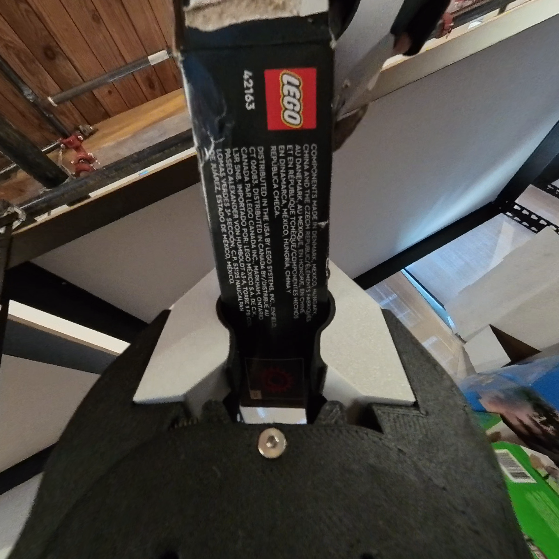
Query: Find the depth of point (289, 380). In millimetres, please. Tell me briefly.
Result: Point (289, 380) is at a depth of 107 mm.
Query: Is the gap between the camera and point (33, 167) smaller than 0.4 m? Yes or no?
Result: no
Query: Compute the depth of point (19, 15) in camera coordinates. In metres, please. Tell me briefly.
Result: The range from the camera to point (19, 15) is 1.081 m.
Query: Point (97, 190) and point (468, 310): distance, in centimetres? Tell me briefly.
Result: The estimated distance from point (468, 310) to point (97, 190) is 158.2 cm.
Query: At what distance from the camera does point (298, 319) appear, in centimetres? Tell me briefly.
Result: Along the camera's viewing axis, point (298, 319) is 9.5 cm out.
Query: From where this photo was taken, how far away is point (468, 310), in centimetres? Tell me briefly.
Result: The camera sees point (468, 310) at a depth of 62.8 cm.
